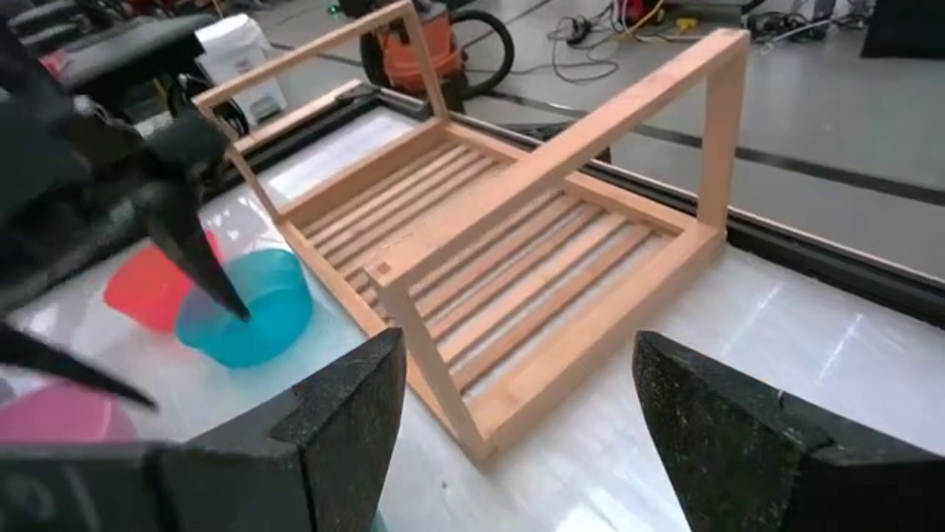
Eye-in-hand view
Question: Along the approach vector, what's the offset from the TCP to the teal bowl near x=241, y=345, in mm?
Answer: 281 millimeters

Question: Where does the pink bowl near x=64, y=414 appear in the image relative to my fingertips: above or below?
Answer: below

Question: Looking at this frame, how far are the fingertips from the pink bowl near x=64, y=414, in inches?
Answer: 16.6 inches

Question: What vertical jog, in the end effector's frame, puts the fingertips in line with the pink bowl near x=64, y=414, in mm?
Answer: down 174 millimeters

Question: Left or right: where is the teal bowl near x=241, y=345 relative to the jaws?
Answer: left

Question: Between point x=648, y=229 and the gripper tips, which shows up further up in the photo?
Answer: point x=648, y=229

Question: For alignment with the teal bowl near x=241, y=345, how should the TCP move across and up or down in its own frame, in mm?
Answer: left 225 millimeters; down 158 millimeters

